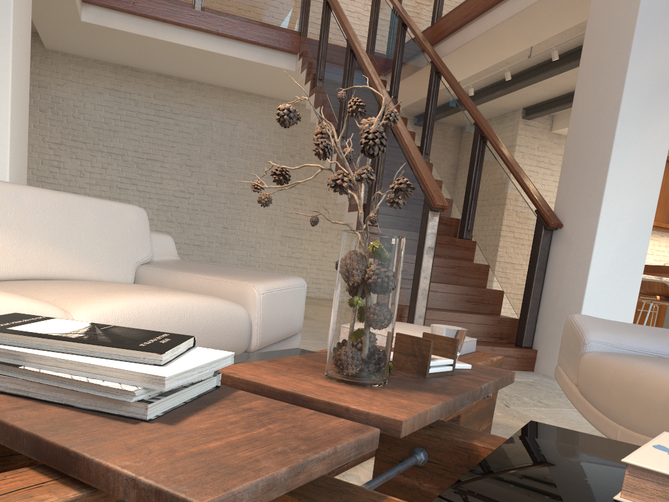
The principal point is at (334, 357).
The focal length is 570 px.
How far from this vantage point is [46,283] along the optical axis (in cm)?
190

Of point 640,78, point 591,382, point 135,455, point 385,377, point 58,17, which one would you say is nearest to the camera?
point 135,455

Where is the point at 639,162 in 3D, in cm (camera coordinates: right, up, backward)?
(193, 123, -360)

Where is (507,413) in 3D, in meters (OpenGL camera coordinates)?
(0.82, -0.27, -2.69)

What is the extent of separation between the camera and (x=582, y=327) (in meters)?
1.96

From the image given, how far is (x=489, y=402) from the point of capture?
190 cm

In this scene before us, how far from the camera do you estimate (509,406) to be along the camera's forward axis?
2838 millimetres

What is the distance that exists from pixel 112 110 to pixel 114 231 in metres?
6.31

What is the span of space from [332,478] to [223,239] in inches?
321

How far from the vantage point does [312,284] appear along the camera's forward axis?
30.0ft

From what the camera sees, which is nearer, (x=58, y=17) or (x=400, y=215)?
(x=400, y=215)

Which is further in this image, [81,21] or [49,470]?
[81,21]

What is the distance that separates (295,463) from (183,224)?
326 inches

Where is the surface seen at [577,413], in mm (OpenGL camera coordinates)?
(1229, -284, -2877)

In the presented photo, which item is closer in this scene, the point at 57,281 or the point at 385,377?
the point at 385,377

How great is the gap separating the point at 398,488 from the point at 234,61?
712 centimetres

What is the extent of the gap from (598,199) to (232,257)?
6.00 meters

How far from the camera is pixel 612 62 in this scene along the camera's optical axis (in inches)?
140

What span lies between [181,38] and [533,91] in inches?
173

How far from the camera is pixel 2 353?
2.45ft

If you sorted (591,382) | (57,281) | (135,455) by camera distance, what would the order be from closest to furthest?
1. (135,455)
2. (591,382)
3. (57,281)

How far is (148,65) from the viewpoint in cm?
754

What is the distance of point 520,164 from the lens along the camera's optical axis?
818 cm
